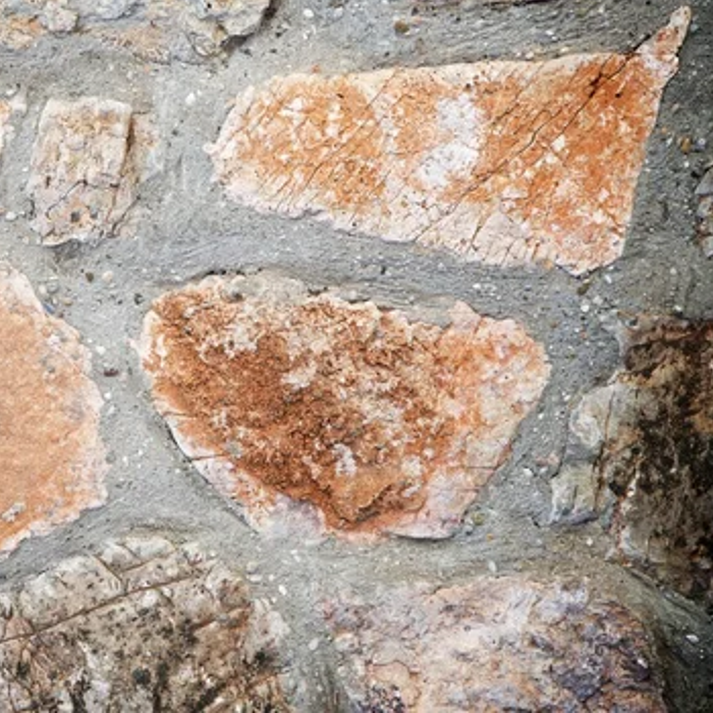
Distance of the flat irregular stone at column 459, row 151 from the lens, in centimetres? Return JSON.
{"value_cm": 99.3}
